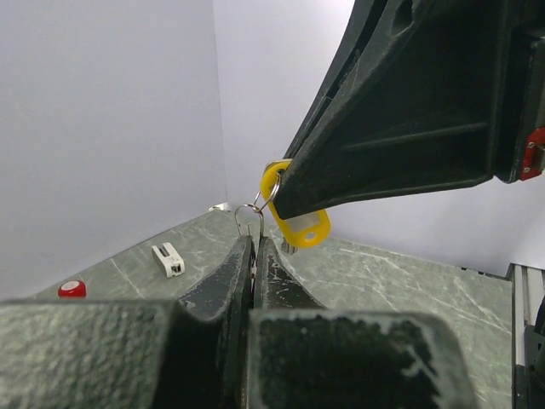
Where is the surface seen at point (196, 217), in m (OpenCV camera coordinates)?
(-0.208, 0.030, 0.921)

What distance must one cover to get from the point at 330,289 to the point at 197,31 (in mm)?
655

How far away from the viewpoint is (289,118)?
790 mm

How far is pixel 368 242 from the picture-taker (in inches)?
30.72

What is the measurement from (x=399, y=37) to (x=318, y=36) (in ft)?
2.215

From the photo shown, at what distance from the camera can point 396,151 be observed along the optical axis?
12.1cm

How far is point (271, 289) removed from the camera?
91 mm

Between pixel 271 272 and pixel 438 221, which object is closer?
pixel 271 272

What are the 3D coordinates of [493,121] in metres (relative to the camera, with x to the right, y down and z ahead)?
(0.070, -0.027, 0.104)

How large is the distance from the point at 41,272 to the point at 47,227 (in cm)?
8.6

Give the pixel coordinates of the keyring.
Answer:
(249,205)

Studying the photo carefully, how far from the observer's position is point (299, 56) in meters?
0.726

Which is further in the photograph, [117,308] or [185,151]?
[185,151]

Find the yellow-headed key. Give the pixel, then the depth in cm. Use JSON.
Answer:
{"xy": [303, 229], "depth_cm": 15.2}

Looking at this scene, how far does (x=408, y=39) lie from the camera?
0.091 meters

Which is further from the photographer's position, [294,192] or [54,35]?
[54,35]

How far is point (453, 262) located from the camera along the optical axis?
686 millimetres

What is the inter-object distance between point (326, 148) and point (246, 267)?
0.051 m

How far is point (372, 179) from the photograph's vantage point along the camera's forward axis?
12.9 cm
